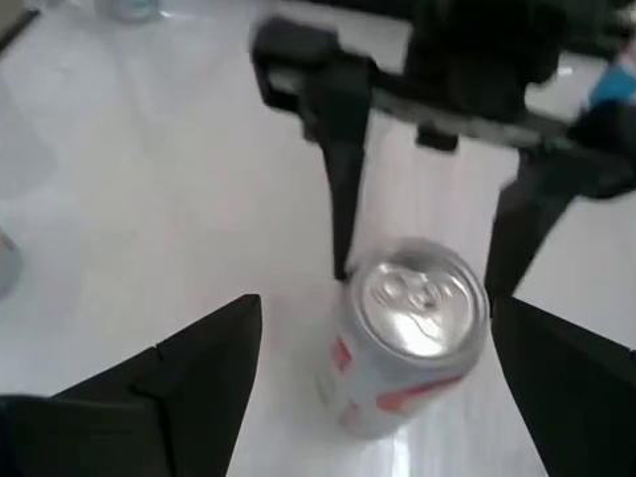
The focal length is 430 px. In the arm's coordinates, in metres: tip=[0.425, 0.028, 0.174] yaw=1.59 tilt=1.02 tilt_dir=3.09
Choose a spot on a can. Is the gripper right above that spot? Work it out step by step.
Can: pixel (407, 333)
Where the gripper would land: (324, 455)
Offset right in the image ≈ 0.017 m
Offset up in the image ≈ 0.015 m
Image right, in the arm's axes = (cos(yaw), sin(yaw)) = (cos(1.59), sin(1.59)) = (-0.019, 1.000)
Image up, in the arm's axes = (-sin(yaw), cos(yaw)) = (-1.000, -0.019)
Move = offset right × image right + offset up × image up = 0.017 × (-0.019, 1.000) + 0.015 × (-1.000, -0.019) = (-0.015, 0.017) m
New position = tip + move = (0.425, 0.028) + (-0.015, 0.017) = (0.410, 0.045) m
Length of the move = √((-0.015)² + 0.017²) = 0.023 m
Lined up (within 0.02 m)? 0.023 ≥ 0.02, so no
